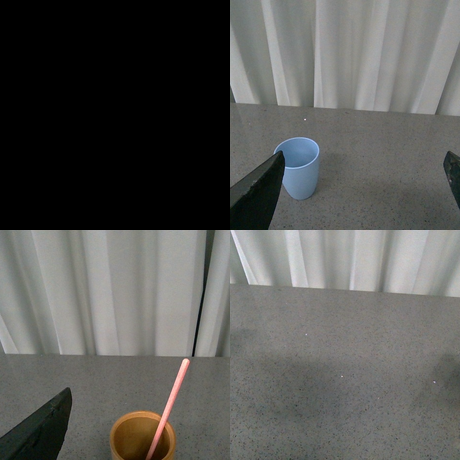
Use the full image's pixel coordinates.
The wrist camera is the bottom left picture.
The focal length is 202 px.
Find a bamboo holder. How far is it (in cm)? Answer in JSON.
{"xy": [142, 439], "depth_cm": 30.1}
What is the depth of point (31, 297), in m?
0.622
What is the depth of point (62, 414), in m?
0.089
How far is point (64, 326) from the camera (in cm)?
62.3
